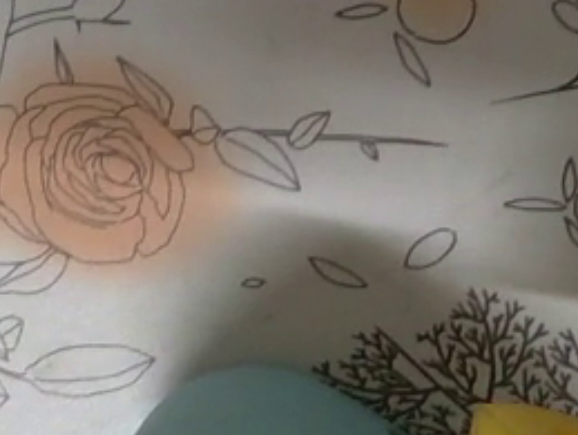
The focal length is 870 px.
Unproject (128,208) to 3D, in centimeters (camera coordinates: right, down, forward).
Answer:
(-2.2, -0.1, 11.7)

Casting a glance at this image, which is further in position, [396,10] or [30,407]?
[30,407]

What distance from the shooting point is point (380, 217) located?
0.368 feet

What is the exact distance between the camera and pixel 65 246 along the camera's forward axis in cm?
12.1

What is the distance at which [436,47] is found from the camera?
103 millimetres

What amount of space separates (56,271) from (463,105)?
60 millimetres

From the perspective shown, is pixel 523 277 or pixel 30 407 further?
pixel 30 407

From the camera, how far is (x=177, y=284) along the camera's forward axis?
121mm

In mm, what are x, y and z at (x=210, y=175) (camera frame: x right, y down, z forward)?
(-10, -6, 114)

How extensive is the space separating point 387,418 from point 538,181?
39 millimetres

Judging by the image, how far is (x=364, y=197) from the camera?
0.111 m

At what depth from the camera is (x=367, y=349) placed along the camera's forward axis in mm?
120

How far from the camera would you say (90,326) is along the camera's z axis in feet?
0.412

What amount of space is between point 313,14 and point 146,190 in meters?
0.033

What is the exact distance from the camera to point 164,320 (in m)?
0.123

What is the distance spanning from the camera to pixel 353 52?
0.343ft

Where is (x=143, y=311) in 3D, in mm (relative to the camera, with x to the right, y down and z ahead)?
(-20, 13, 123)

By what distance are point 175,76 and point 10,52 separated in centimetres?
2.3

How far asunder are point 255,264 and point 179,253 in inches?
0.41

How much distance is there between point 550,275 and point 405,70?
0.102ft
